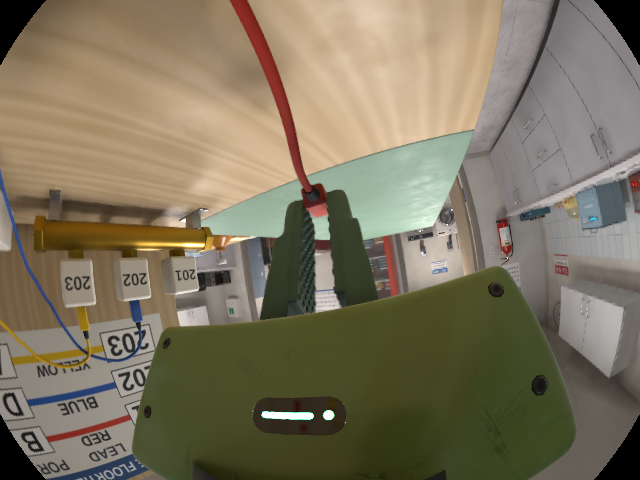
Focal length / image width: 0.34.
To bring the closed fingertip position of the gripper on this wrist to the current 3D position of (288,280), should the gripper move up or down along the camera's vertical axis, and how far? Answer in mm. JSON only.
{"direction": "down", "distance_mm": 43}

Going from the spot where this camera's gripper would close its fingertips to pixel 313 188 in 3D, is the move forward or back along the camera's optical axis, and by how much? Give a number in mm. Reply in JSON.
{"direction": "back", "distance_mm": 35}

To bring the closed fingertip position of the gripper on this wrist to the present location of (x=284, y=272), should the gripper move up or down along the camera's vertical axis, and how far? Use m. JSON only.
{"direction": "down", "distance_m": 0.040}

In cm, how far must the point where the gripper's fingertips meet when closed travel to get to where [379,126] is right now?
8.6

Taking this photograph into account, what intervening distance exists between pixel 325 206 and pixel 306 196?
0.015 metres

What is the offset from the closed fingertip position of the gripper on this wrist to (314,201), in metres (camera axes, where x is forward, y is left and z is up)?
(-0.026, 0.003, -0.007)

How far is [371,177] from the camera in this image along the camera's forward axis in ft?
0.942

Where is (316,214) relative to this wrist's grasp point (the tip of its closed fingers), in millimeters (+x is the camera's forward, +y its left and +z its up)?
(-8, 2, -12)

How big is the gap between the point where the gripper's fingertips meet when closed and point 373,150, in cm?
10.5

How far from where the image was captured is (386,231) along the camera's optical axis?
3.678 ft

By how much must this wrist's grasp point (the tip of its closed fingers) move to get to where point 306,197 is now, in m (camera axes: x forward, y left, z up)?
(-0.027, 0.007, -0.005)

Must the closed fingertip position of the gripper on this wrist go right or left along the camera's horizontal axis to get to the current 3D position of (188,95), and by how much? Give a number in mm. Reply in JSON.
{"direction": "left", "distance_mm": 75}

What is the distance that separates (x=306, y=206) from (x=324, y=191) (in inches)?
0.51

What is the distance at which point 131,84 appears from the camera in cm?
6.3

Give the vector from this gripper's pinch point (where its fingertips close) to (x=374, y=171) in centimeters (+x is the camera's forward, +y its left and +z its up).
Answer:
(12.2, -7.0, 6.0)

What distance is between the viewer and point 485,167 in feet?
6.675

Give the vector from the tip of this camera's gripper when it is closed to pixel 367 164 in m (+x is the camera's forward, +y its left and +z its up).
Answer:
(0.098, -0.056, 0.060)

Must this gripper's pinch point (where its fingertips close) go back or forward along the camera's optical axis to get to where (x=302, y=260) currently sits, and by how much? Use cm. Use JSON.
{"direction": "back", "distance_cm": 5.2}

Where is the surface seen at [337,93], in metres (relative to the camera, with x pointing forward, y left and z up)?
(0.118, -0.011, 0.093)

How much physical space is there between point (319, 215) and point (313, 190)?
33 millimetres
